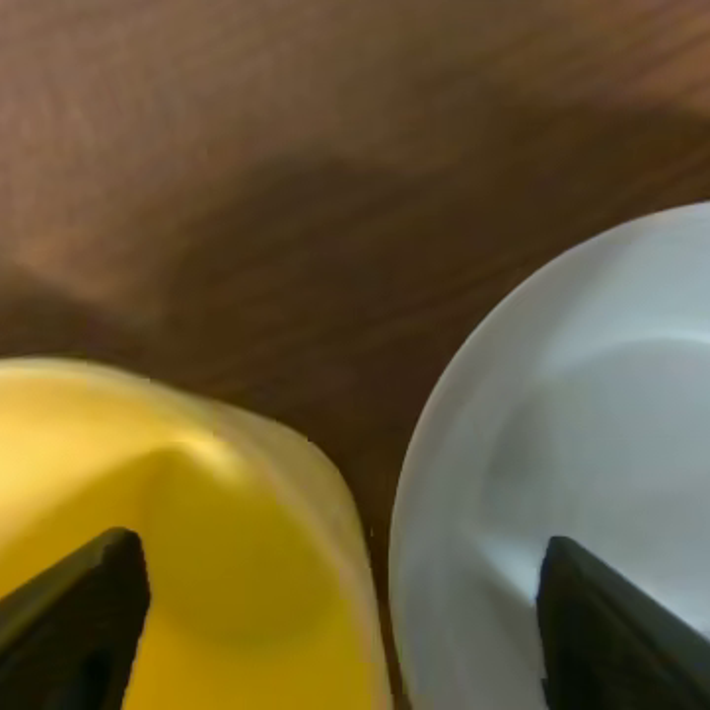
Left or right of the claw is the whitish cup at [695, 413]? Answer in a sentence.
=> The whitish cup at [695, 413] lies to the gripper's right.
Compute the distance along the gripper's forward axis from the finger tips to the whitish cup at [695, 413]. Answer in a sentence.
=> Looking down the gripper's axis, the fingertips are behind the whitish cup at [695, 413] by 2.1 inches.
